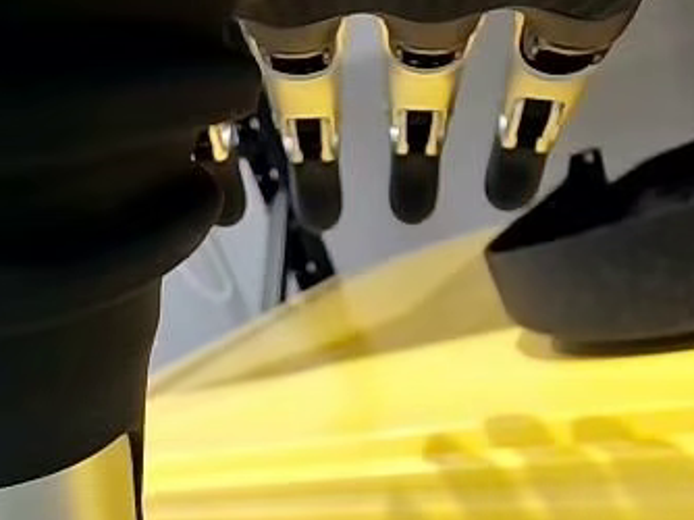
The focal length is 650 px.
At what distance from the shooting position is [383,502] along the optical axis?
8.48 inches

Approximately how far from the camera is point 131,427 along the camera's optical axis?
7.1cm

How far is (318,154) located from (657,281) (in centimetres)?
10.9

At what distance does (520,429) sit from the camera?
19.4cm

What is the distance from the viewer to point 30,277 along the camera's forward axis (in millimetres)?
54

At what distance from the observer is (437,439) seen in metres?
0.207

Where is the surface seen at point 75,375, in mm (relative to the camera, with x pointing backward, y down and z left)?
(-62, 11, 25)

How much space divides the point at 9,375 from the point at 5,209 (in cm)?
1.6

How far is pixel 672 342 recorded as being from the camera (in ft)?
0.680

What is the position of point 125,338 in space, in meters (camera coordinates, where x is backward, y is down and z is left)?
(-0.065, 0.008, 0.021)

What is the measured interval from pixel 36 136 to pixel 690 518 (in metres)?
0.178

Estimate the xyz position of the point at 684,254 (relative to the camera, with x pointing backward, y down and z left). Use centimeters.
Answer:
(-18.9, -0.2, -10.0)

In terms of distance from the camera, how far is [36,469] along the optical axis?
0.065 meters

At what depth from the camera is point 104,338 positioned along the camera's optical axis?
6.3cm

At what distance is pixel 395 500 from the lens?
8.36 inches

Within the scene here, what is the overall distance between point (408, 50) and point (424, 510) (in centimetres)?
14.3

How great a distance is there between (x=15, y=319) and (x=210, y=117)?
2.4 centimetres
